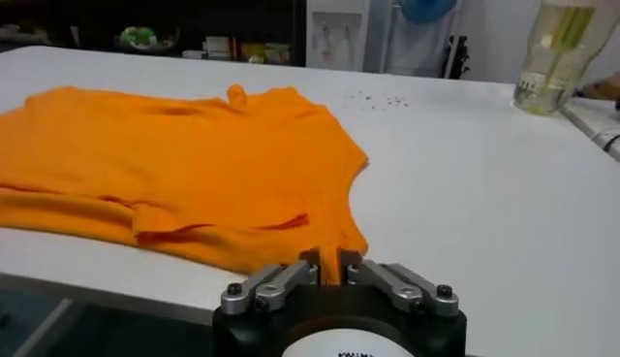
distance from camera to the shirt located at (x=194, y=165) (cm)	38.3
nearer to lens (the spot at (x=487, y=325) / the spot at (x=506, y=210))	spot at (x=487, y=325)
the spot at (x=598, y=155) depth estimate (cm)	43.7
